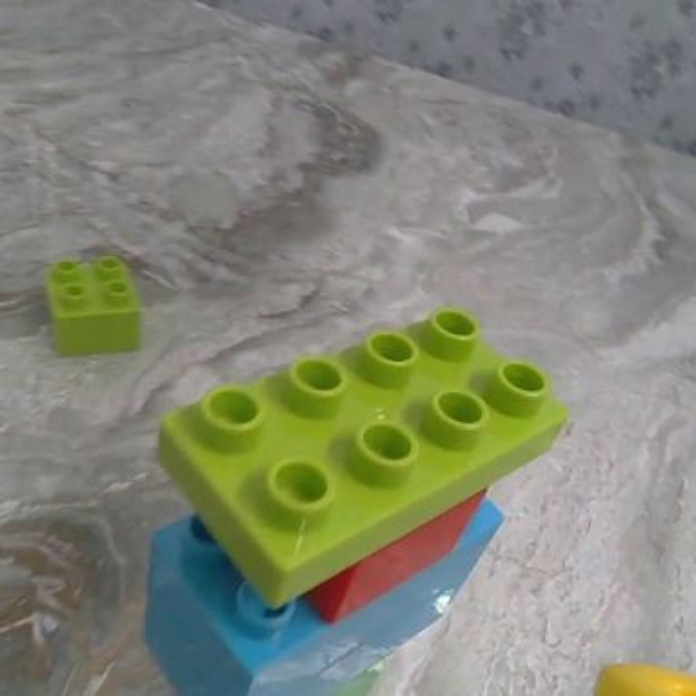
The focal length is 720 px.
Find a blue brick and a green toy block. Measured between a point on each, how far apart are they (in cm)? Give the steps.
Blue brick: at (248, 664), depth ≈ 11.2 cm
Green toy block: at (311, 464), depth ≈ 9.7 cm
Difference across the image ≈ 3.3 cm
Depth difference = 11.2 - 9.7 = 1.5 cm
Total distance = √(difference across the image² + depth difference²) = √(3.3² + 1.5²) = 3.6 cm
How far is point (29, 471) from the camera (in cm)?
22.7
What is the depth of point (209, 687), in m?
0.127
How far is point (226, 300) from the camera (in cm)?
31.0
